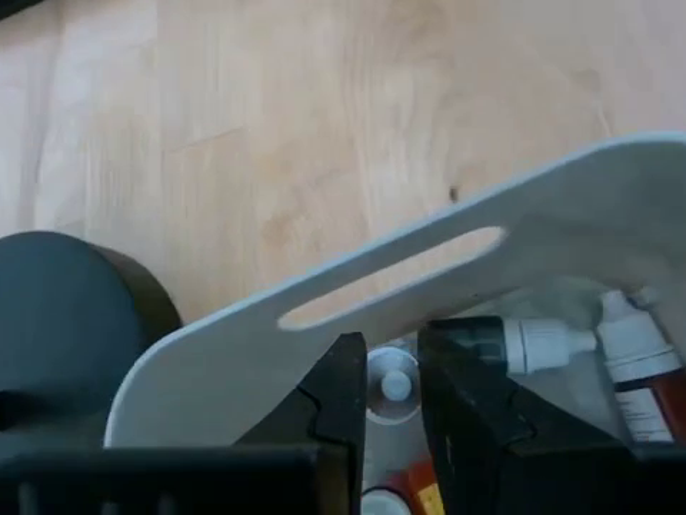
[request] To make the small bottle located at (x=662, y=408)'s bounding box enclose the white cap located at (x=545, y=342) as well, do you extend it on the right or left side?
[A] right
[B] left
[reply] [B]
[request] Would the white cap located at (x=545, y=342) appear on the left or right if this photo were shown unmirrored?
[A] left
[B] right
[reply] [B]
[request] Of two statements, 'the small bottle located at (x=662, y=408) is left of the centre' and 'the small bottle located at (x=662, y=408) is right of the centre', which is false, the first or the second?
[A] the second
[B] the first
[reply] [B]
